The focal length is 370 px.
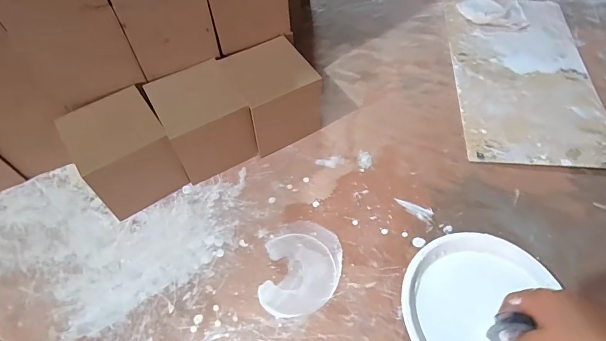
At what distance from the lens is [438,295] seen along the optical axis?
0.42 metres

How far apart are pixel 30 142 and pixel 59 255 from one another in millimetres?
159

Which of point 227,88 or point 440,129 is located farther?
point 440,129

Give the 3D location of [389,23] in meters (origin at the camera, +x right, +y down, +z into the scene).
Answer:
(0.173, -0.294, 0.750)

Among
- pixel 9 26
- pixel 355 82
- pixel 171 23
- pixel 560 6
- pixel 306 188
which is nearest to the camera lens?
pixel 9 26

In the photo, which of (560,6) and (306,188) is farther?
(560,6)

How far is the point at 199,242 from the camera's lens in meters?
0.50

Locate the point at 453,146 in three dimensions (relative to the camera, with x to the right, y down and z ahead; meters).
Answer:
(0.232, -0.036, 0.575)

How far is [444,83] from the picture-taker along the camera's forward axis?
25.67 inches

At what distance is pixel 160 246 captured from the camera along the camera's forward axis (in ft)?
1.65

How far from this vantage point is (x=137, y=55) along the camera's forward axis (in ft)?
1.61

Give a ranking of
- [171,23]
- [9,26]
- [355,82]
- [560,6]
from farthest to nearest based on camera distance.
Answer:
[560,6] > [355,82] > [171,23] > [9,26]

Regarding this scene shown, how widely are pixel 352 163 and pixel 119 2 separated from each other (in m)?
0.37

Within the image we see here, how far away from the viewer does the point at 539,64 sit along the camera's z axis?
26.29 inches

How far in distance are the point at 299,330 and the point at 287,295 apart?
0.142ft

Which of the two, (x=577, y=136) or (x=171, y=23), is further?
(x=577, y=136)

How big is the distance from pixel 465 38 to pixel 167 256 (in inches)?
25.39

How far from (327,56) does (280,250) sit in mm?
388

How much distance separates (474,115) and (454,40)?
18.9 cm

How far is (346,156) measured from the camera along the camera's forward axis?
574mm

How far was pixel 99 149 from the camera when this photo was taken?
1.496 ft

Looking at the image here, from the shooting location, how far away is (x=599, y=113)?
59.8 cm

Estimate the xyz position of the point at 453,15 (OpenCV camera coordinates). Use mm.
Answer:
(299, -308, 744)
